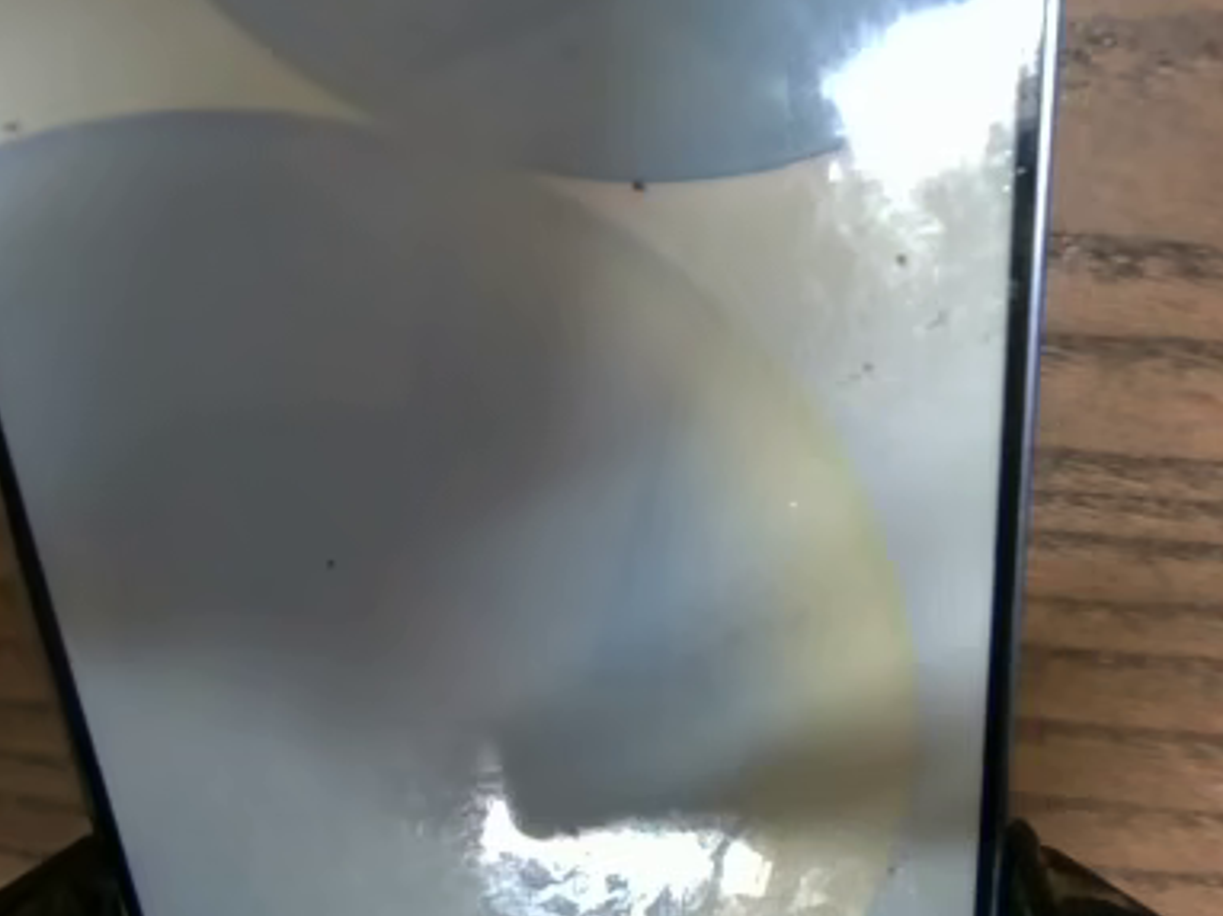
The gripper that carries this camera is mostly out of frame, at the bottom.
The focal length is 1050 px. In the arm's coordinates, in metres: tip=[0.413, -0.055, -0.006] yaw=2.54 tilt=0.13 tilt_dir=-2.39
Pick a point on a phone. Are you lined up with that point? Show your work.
Phone: pixel (491, 254)
Going straight down, the gripper lands at: (572, 892)
Error right in the picture ≈ -0.007 m
Error up in the picture ≈ 0.057 m
Picture right, in the arm's axes = (cos(yaw), sin(yaw)) = (cos(2.54), sin(2.54)) = (-0.824, 0.566)
Picture up, in the arm's axes = (-sin(yaw), cos(yaw)) = (-0.566, -0.824)
Move = error right · picture right + error up · picture up = -0.007 · (-0.824, 0.566) + 0.057 · (-0.566, -0.824) = (-0.026, -0.051) m
Target = tip + move = (0.413, -0.055) + (-0.026, -0.051) = (0.387, -0.106) m
Length of the move = √((-0.026)² + (-0.051)²) = 0.057 m
Lined up (within 0.02 m)? 0.057 ≥ 0.02, so no
